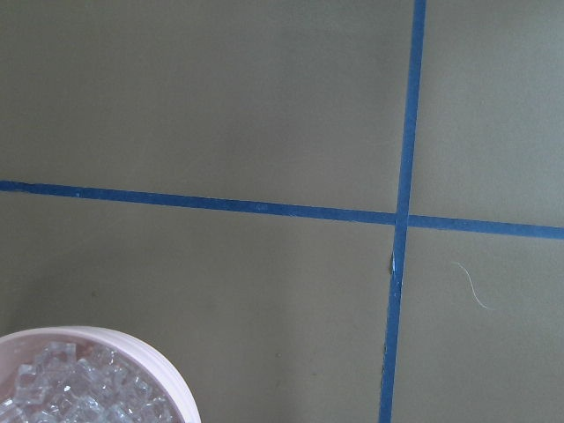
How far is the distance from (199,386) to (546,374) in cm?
29.4

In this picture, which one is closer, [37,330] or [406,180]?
[37,330]

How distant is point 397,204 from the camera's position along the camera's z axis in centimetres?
34.9

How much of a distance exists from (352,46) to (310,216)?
0.501ft

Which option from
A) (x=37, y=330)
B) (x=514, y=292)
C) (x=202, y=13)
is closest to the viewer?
(x=37, y=330)

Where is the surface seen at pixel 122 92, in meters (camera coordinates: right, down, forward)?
(-0.146, -0.106, 0.368)

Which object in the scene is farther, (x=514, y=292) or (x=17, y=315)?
(x=17, y=315)

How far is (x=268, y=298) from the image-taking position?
0.355 meters

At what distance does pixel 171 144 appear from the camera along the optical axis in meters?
0.364

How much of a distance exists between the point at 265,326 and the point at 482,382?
18.8 cm

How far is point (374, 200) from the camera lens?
351 mm

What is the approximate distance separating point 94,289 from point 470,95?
370mm

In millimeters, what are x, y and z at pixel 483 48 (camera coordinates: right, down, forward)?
(171, -139, 348)

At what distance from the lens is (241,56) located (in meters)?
0.362

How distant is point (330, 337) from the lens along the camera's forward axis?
0.350 m

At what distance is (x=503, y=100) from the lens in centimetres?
34.6

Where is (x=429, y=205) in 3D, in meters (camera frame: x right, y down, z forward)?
(0.125, -0.004, 0.348)

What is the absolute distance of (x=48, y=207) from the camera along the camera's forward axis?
14.57 inches

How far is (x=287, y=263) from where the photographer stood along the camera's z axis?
0.354 metres

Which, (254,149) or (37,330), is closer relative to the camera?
(37,330)

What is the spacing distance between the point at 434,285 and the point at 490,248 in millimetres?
55

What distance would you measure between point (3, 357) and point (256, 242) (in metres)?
0.206

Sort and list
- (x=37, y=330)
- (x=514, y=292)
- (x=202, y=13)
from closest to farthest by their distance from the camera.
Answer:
(x=37, y=330) < (x=514, y=292) < (x=202, y=13)
